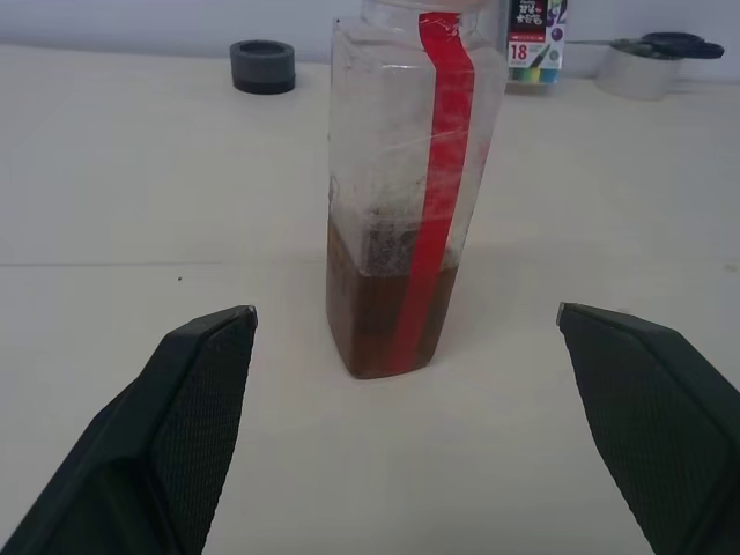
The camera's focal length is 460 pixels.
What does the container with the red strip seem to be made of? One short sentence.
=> It seems to be made of clear plastic.
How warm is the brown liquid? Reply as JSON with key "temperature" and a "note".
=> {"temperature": null, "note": "can't tell from a photo"}
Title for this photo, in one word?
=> Bottle
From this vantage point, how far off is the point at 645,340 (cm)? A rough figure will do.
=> 7
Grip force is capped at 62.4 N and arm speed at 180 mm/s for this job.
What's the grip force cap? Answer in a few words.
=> 62.4 N
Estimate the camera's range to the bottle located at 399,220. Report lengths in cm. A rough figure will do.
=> 15
